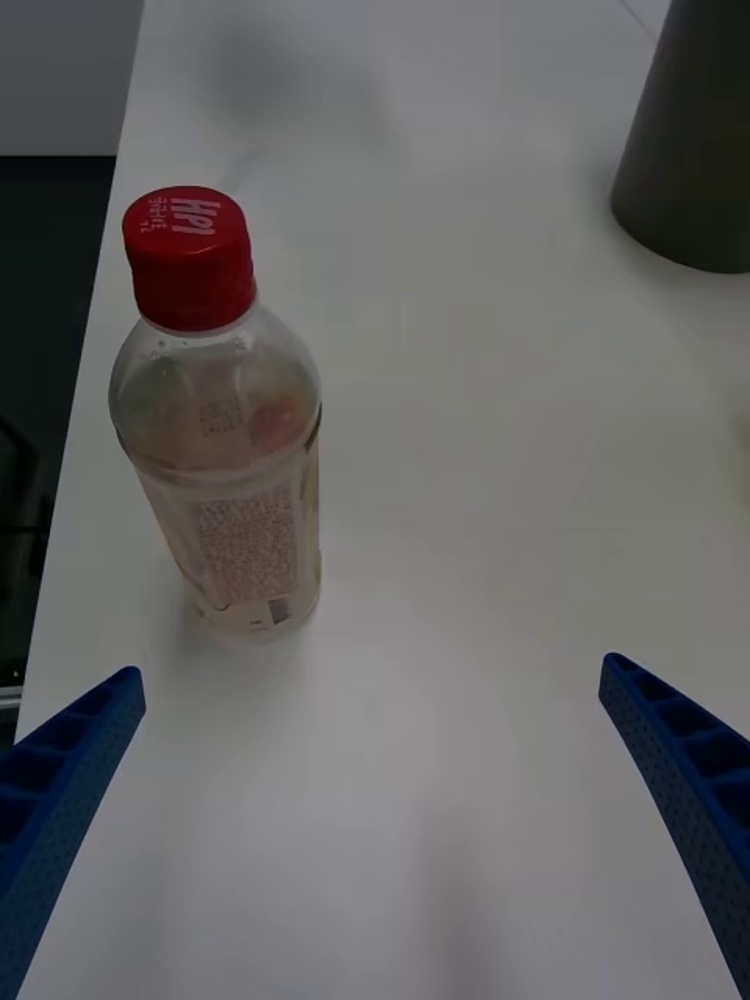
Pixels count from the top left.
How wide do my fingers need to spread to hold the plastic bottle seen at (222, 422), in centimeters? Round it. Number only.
6
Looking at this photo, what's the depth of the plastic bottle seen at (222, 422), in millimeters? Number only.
172
